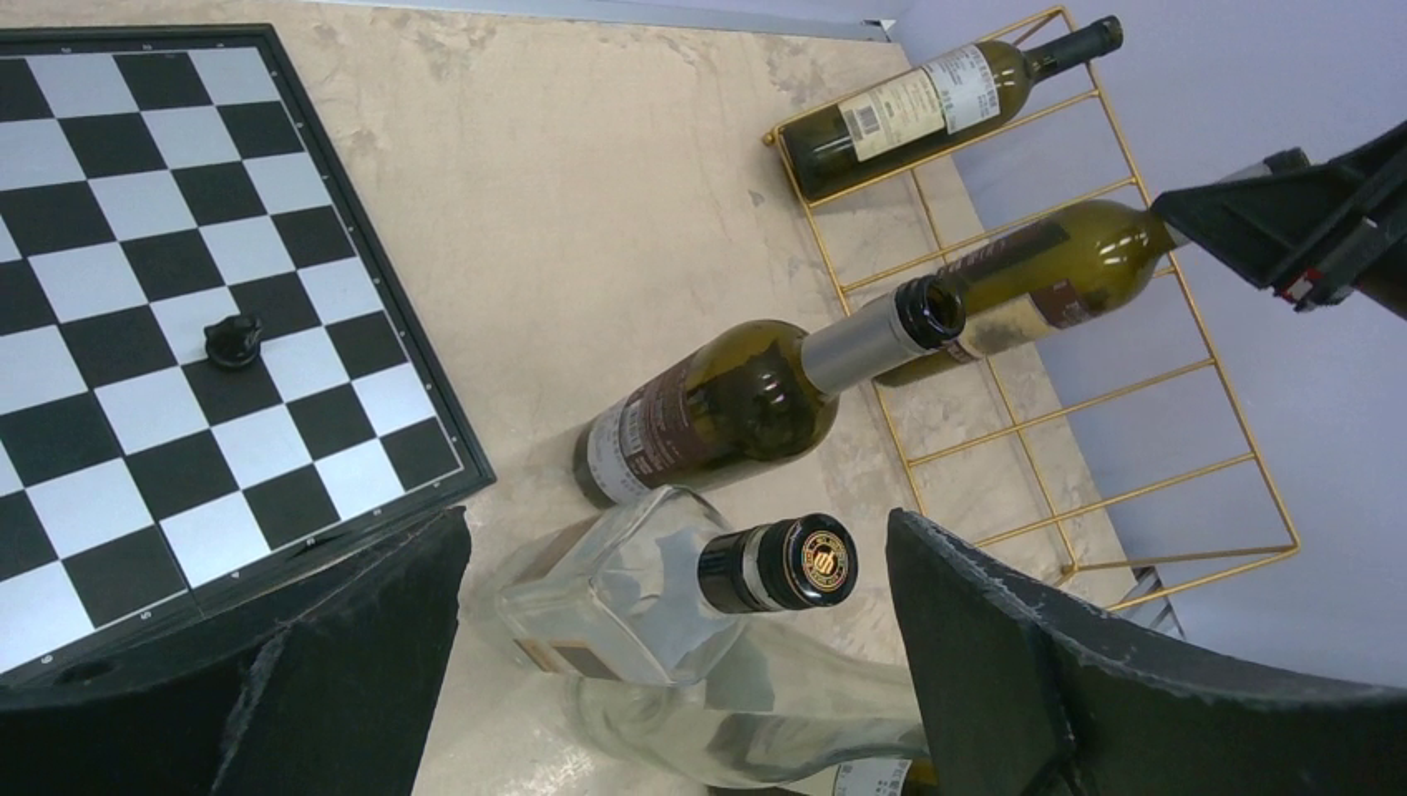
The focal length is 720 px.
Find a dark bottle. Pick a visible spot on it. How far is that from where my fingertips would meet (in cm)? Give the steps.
Where the fingertips would meet: at (676, 521), depth ~ 14.8 cm
Dark bottle: at (949, 100), depth ~ 60.1 cm
Ahead = object depth - fingertip depth = 60.1 - 14.8 = 45.3 cm
Right of the fingertips ~ 20.8 cm
Down from the fingertips ~ -28.2 cm
Distance = sqrt(ahead**2 + right**2 + down**2) = sqrt(45.3**2 + 20.8**2 + (-28.2)**2) = 57.3 cm
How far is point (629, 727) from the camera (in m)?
0.383
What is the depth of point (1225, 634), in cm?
79.1
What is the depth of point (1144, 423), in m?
0.799
